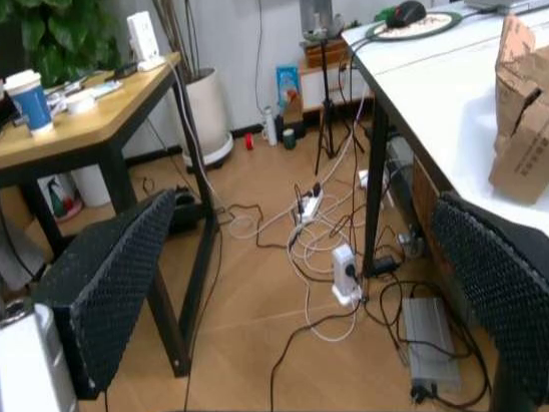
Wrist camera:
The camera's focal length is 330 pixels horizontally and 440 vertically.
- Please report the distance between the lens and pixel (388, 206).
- Roughly 5.4 ft
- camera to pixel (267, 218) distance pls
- Roughly 6.0 ft
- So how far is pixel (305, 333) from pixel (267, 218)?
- Roughly 2.2 ft
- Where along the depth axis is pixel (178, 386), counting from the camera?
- Roughly 3.9 ft
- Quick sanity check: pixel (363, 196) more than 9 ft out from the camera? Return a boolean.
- False
